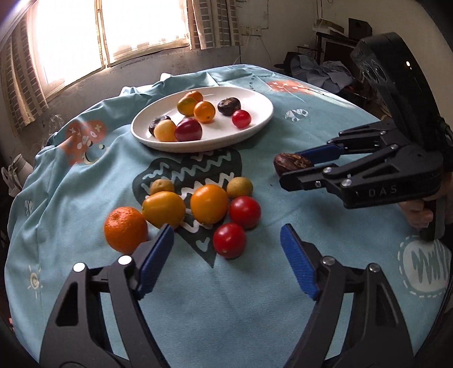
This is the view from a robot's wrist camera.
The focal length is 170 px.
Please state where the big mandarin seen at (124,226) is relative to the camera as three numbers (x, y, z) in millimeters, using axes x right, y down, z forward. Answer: [-88, 41, 128]
